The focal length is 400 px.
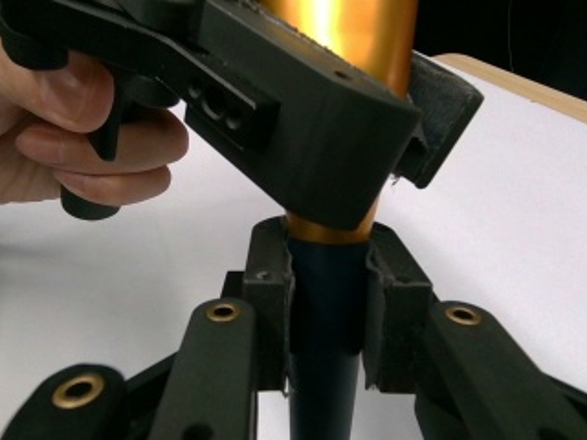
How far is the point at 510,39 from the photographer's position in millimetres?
1224

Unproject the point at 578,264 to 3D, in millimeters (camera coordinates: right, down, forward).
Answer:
(172, 27, 245)

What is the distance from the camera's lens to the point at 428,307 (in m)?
0.07

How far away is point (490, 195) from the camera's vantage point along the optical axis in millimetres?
297

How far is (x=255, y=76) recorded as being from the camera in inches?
2.55

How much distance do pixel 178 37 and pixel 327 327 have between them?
0.06 meters

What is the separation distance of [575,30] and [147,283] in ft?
4.41

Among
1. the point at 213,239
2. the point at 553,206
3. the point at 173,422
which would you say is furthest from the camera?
the point at 553,206

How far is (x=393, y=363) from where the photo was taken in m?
0.07

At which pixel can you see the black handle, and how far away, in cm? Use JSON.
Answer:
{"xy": [323, 321], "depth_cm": 8.0}

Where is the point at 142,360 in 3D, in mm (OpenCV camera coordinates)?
(-77, 72, 200)

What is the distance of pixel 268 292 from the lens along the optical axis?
0.223ft

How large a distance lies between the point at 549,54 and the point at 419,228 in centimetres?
122.3

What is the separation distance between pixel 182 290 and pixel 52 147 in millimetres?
129

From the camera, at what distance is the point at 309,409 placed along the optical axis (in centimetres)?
8.5

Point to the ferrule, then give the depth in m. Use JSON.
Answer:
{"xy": [354, 37], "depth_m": 0.074}

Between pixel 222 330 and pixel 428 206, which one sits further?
pixel 428 206

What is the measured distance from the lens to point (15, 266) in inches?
9.80
